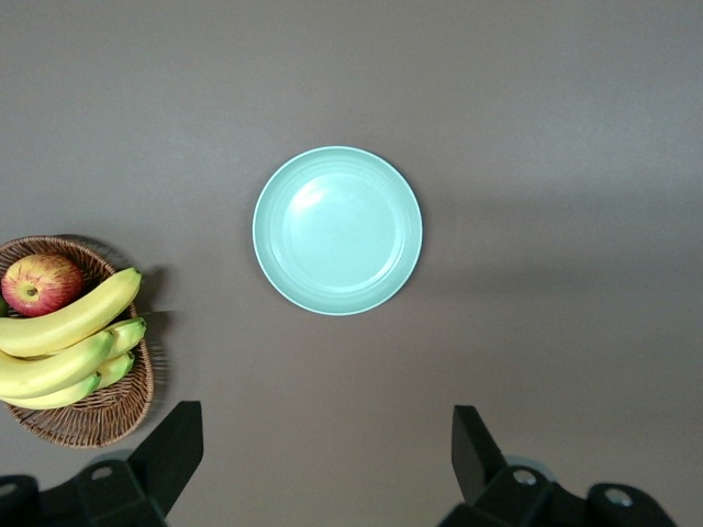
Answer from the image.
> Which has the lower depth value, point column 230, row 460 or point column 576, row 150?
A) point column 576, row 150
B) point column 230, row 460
A
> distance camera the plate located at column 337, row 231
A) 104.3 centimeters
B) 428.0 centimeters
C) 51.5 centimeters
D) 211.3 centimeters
C
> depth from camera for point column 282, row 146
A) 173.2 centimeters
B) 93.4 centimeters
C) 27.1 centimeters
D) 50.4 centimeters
D
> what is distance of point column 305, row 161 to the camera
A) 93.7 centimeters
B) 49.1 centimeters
B
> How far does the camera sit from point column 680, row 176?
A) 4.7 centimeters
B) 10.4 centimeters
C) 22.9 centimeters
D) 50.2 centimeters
D
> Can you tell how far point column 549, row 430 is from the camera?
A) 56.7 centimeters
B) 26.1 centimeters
A
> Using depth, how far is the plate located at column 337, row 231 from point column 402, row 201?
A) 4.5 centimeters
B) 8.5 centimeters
B
